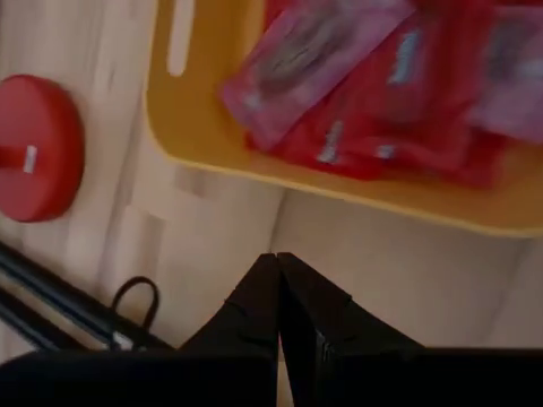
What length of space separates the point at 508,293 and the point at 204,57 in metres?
0.224

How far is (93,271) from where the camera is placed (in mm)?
339

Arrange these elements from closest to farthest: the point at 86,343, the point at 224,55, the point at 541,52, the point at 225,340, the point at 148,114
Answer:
the point at 225,340, the point at 541,52, the point at 148,114, the point at 224,55, the point at 86,343

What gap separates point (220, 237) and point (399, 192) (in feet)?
0.475

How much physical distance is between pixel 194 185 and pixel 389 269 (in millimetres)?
153

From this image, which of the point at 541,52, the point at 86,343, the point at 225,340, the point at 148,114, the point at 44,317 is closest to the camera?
the point at 225,340

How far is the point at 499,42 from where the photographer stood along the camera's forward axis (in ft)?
0.576

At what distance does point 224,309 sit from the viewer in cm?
7.0

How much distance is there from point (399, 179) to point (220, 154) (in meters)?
0.101

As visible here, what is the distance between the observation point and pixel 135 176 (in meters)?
0.308

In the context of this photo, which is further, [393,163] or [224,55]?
[224,55]

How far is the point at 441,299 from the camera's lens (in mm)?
219

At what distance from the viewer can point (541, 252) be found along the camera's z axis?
199mm

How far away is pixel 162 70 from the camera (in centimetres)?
20.9

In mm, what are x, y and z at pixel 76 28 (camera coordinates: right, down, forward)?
(-183, -164, 326)

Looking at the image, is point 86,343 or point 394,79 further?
point 86,343

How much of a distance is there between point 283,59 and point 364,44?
0.047 m

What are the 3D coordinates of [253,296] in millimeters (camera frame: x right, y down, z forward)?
(-4, 19, 76)

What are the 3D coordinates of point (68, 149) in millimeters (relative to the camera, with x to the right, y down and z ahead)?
(-187, -50, 320)

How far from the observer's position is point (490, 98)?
17.8cm

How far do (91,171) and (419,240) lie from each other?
283mm

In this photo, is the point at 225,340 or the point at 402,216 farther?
the point at 402,216

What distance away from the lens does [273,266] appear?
0.309 feet
